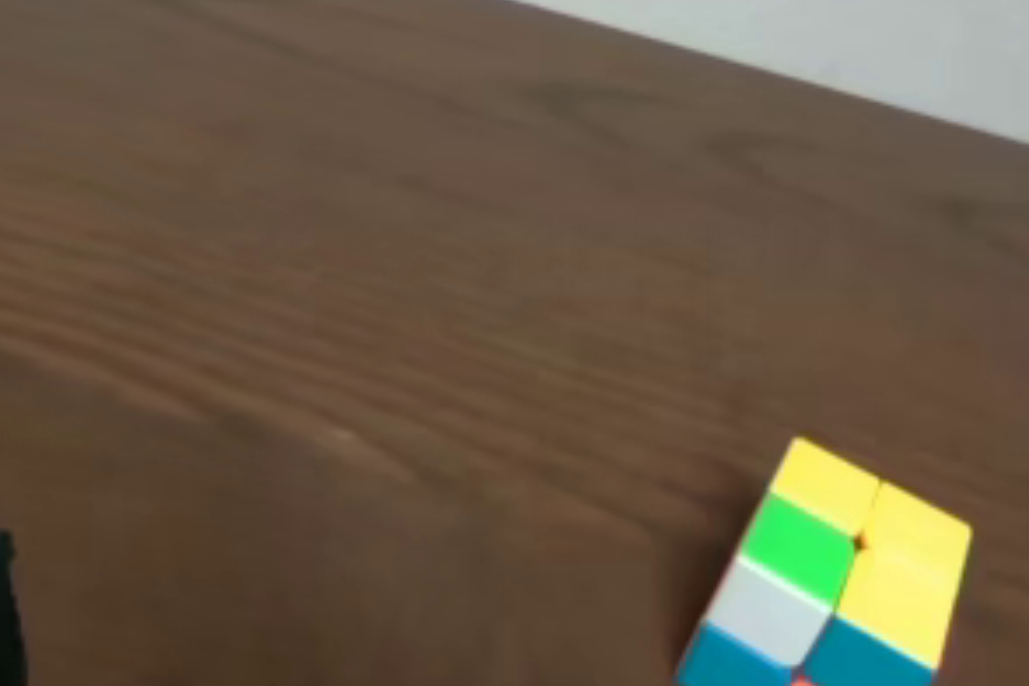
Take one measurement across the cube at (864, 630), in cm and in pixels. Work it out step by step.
Real size ≈ 4.9 cm
Opposite edges: (730, 563), (937, 667)
Apparent size = sqrt((937 - 730)^2 + (667 - 563)^2) = 232 px
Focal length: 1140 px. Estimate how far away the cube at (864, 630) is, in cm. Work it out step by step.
Depth = focal length * real size / apparent size = 1140 * 4.9 / 232 = 24.1 cm
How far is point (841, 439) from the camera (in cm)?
38.3
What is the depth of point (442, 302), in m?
0.392
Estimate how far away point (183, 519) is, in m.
0.293
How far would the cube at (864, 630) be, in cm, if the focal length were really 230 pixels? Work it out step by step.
Depth = focal length * real size / apparent size = 230 * 4.9 / 232 = 4.9 cm
